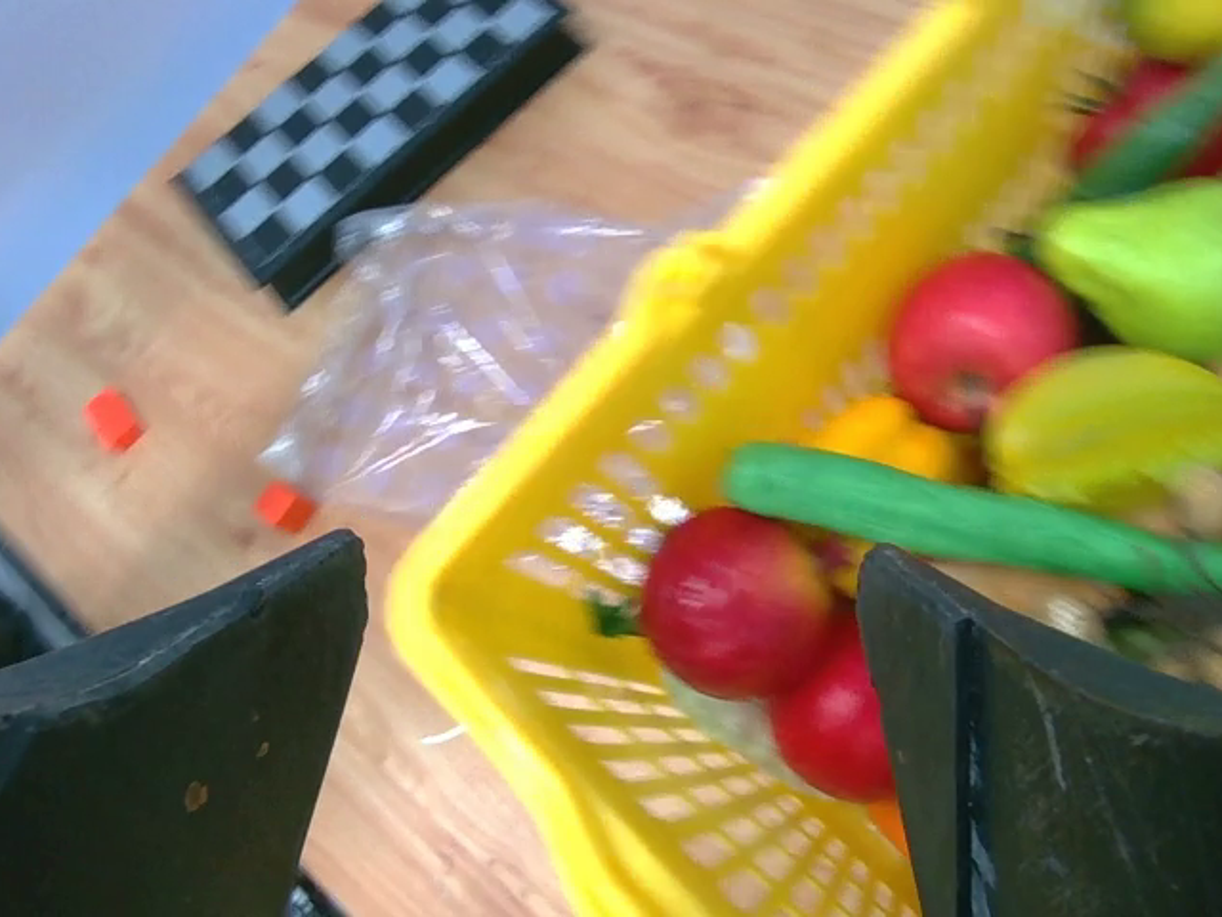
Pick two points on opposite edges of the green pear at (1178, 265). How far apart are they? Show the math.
Actual size ≈ 7.0 cm
Edge pixels: (1162, 186), (1198, 360)
Size in the image = √((1198 − 1162)² + (360 − 186)²) = 178 px
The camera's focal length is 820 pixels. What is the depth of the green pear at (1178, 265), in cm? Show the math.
Distance = focal length × actual size ÷ size in the image = 820 × 7.0 ÷ 178 = 32.2 cm
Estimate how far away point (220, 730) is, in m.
0.098
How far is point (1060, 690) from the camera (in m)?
0.079
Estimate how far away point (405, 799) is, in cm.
47.2
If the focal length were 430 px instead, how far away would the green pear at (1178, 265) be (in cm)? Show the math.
Distance = focal length × actual size ÷ size in the image = 430 × 7.0 ÷ 178 = 16.9 cm
